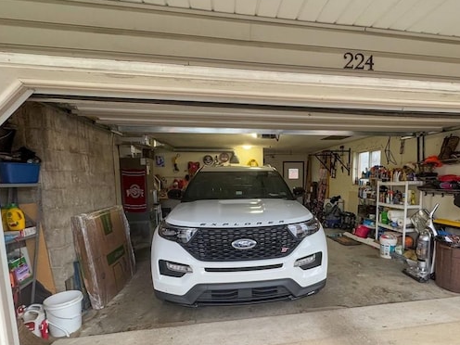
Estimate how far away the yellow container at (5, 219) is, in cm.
205.5
